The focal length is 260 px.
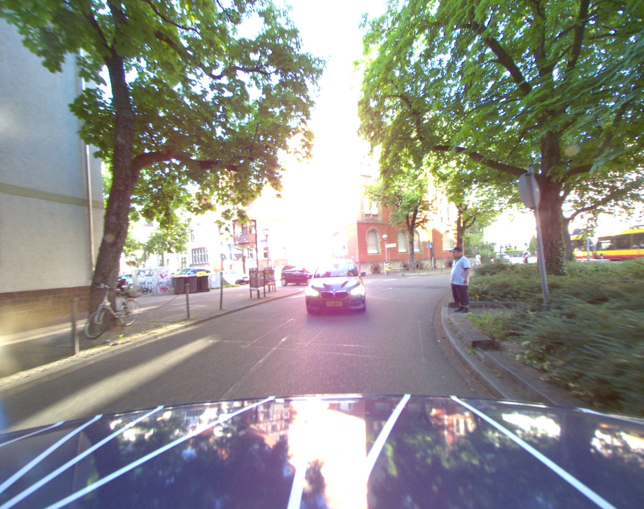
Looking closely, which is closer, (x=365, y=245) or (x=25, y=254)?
(x=25, y=254)

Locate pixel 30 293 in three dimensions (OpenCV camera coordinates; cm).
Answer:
(-866, 116, 769)

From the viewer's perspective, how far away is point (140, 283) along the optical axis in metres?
14.8

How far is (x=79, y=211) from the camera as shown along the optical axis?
9064 mm

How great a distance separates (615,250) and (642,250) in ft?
10.3

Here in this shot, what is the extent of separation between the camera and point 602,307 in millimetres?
3501

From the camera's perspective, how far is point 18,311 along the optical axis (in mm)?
7379

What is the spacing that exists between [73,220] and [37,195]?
3.58 ft

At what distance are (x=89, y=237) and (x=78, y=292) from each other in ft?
6.30

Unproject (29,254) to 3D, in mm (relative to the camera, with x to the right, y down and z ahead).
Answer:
(-8720, 0, 7745)

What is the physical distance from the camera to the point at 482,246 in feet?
127

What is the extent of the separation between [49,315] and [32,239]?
2.36 meters

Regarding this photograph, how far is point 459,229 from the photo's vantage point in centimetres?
2778

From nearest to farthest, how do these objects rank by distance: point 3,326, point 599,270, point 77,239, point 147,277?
point 3,326 → point 77,239 → point 599,270 → point 147,277

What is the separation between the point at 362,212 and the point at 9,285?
2338 cm

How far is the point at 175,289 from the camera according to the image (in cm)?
1498

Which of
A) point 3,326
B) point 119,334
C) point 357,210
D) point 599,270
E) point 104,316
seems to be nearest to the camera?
point 104,316

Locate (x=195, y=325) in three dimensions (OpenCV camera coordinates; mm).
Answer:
(-3578, 2026, 7379)

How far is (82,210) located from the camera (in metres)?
9.14

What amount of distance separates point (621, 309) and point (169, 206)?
489 inches

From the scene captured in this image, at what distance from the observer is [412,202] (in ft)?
72.2

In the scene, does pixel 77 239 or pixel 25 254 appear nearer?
pixel 25 254

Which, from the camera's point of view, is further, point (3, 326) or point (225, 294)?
point (225, 294)
